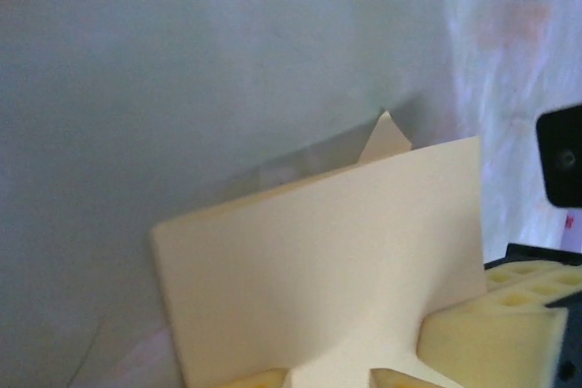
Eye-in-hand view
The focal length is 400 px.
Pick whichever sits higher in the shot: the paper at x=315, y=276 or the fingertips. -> the paper at x=315, y=276
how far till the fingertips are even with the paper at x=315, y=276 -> 0.3 inches
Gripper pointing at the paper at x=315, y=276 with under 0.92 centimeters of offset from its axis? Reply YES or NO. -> NO
